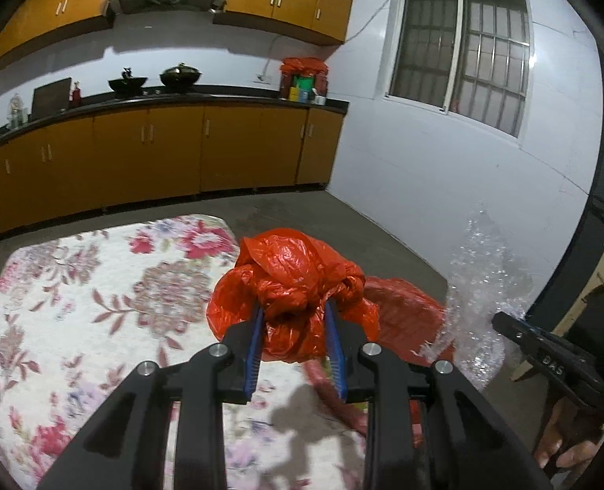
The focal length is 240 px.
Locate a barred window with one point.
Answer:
(459, 54)

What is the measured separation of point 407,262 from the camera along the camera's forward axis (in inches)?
57.39

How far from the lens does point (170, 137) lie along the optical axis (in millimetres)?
1285

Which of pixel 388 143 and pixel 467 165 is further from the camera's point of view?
pixel 388 143

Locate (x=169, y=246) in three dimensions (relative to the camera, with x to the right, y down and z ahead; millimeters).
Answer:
(-240, 2, 395)

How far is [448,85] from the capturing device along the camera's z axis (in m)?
1.123

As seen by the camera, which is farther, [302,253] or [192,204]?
[192,204]

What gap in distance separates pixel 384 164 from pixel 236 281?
179.0cm

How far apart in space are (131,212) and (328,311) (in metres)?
1.752

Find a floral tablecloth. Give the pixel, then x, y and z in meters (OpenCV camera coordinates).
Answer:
[98, 287], at (-0.316, 0.067, 0.276)

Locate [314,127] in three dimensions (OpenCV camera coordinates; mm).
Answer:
(104, -949, 1800)

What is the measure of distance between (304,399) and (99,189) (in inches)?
67.94

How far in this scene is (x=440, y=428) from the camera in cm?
4.3

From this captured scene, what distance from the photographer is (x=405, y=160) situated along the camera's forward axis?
1.500m

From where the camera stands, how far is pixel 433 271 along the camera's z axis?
1428 millimetres

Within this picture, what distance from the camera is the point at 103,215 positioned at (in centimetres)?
127.3

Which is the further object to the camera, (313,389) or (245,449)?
(313,389)

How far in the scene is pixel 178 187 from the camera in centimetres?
150.9

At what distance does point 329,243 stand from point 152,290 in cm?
124.3
